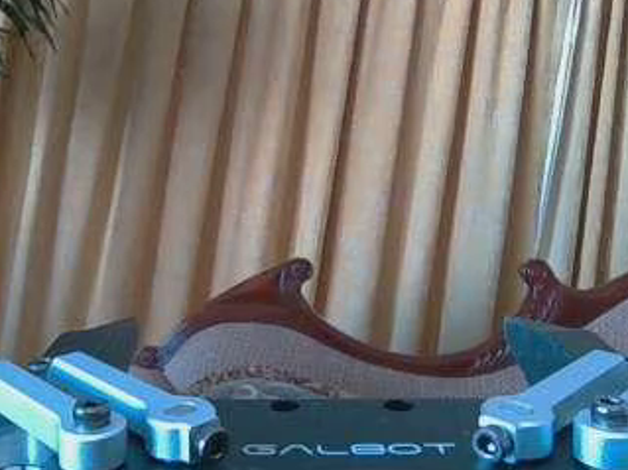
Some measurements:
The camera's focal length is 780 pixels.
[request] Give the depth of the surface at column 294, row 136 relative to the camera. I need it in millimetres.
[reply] 2372 mm, roughly.
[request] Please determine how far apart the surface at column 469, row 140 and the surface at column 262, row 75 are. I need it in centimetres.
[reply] It comes to 66.2 cm.
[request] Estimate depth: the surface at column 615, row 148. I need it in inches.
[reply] Somewhere near 94.6 in.
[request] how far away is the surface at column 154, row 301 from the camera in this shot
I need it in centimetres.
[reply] The camera is 240.8 cm from the surface at column 154, row 301.
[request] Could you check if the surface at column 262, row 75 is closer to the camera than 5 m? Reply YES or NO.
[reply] YES
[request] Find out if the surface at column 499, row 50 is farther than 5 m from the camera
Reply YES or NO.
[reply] NO
